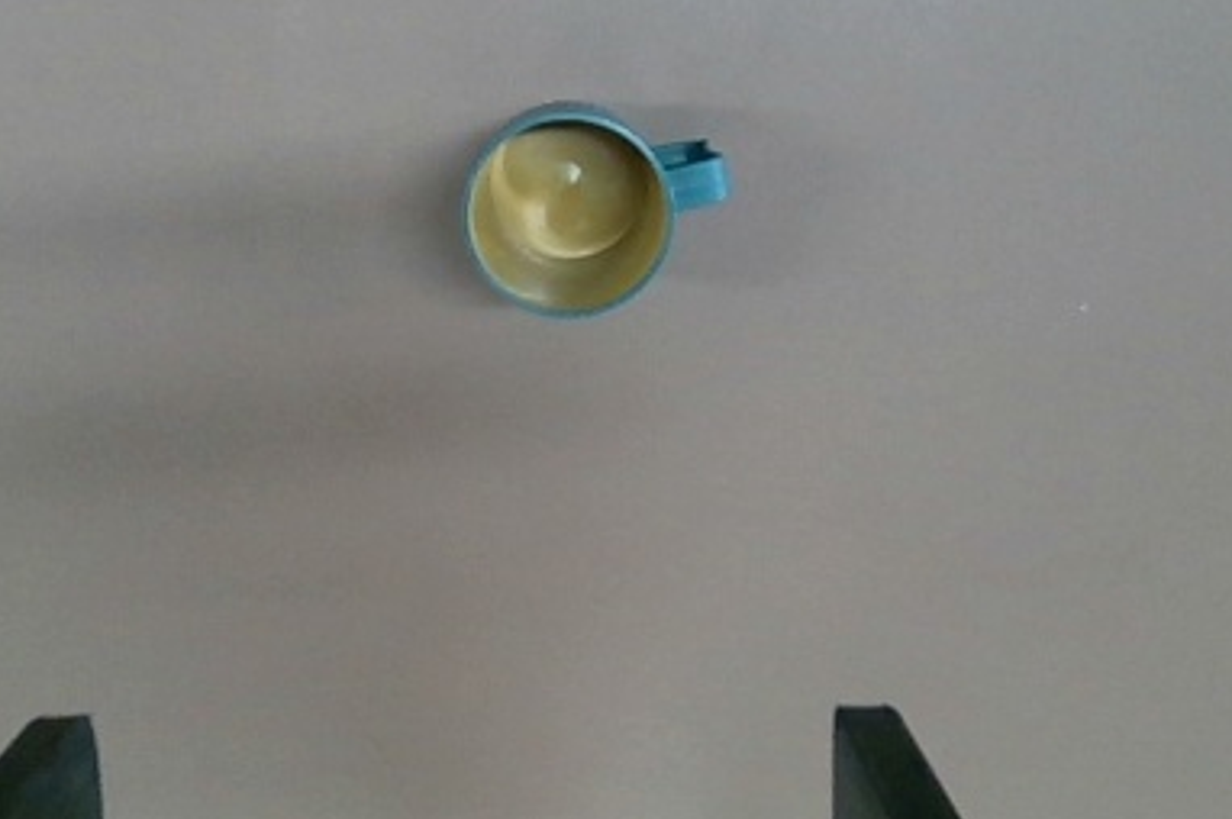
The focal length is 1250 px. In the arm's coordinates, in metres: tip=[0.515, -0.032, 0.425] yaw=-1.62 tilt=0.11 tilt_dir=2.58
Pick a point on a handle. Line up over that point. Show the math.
Handle: at (695, 169)
Going straight down, the gripper lands at: (564, 218)
Gap right in the image ≈ 0.057 m
Gap up in the image ≈ 0.027 m
Image right, in the arm's axes = (cos(yaw), sin(yaw)) = (cos(-1.62), sin(-1.62)) = (-0.049, -0.999)
Image up, in the arm's axes = (-sin(yaw), cos(yaw)) = (0.999, -0.049)
Move = gap right × image right + gap up × image up = 0.057 × (-0.049, -0.999) + 0.027 × (0.999, -0.049) = (0.024, -0.058) m
Target = tip + move = (0.515, -0.032) + (0.024, -0.058) = (0.539, -0.090) m
Length of the move = √(0.024² + (-0.058)²) = 0.063 m
Lined up to begin with (within 0.02 m)? 0.063 ≥ 0.02, so no
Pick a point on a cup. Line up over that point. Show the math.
Cup: at (575, 201)
Going straight down, the gripper lands at: (564, 218)
Gap right in the image ≈ 0.005 m
Gap up in the image ≈ 0.007 m
Image right, in the arm's axes = (cos(yaw), sin(yaw)) = (cos(-1.62), sin(-1.62)) = (-0.049, -0.999)
Image up, in the arm's axes = (-sin(yaw), cos(yaw)) = (0.999, -0.049)
Move = gap right × image right + gap up × image up = 0.005 × (-0.049, -0.999) + 0.007 × (0.999, -0.049) = (0.007, -0.005) m
Target = tip + move = (0.515, -0.032) + (0.007, -0.005) = (0.522, -0.037) m
Length of the move = √(0.007² + (-0.005)²) = 0.009 m
Lined up to begin with (within 0.02 m)? 0.009 < 0.02, so yes
